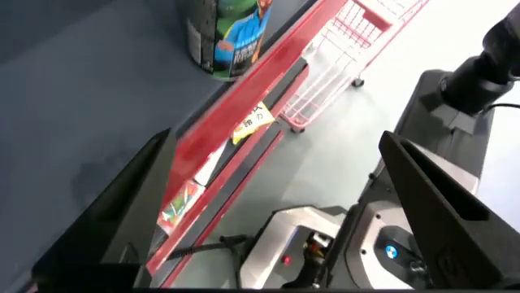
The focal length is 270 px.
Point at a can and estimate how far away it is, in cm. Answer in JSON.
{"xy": [226, 21], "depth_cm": 19.0}
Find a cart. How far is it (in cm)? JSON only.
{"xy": [374, 31], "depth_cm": 72.5}
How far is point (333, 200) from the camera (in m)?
1.309
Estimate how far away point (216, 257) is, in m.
1.085
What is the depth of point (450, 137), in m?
0.464
